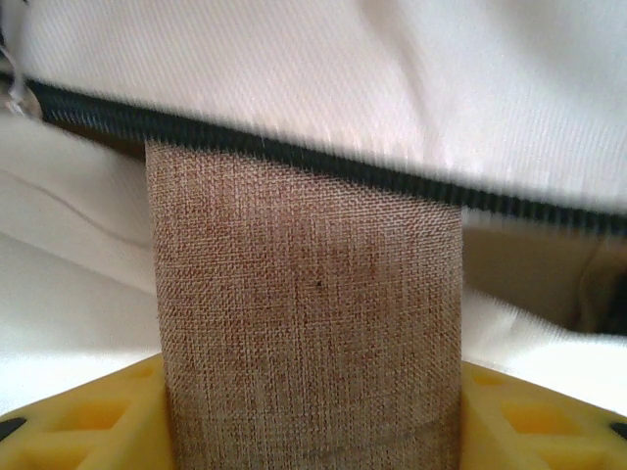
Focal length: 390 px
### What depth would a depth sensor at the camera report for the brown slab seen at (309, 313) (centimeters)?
6.7

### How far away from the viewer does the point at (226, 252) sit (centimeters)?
6.8

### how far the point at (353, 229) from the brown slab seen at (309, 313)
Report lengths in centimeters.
1.6

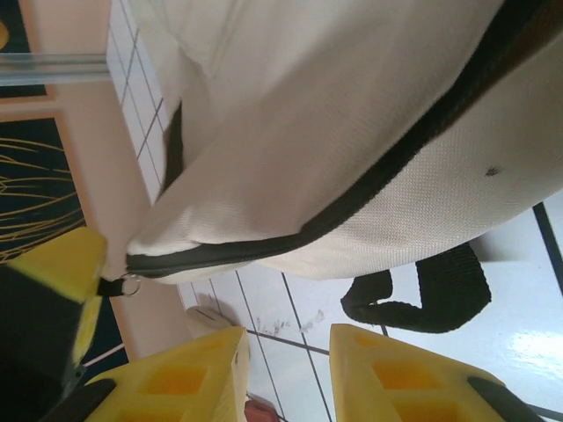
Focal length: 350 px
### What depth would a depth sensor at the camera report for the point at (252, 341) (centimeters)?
39.3

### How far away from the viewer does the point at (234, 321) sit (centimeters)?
42.9

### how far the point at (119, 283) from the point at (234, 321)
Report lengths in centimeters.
25.8

